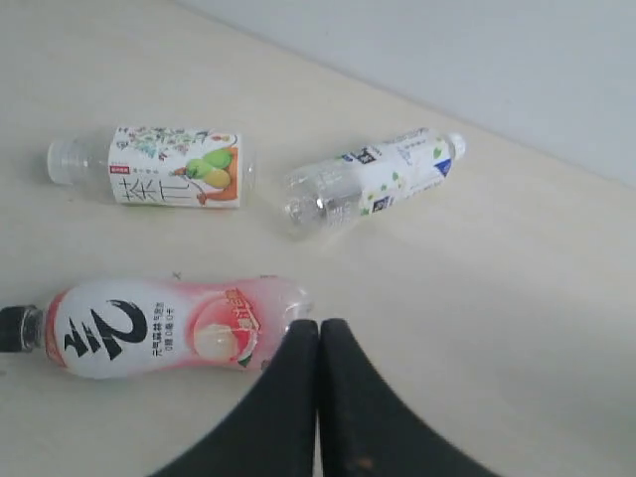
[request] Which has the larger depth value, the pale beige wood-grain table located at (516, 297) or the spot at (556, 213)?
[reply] The spot at (556, 213).
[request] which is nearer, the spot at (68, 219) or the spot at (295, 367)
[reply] The spot at (295, 367).
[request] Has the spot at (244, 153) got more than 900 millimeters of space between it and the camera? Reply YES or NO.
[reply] NO.
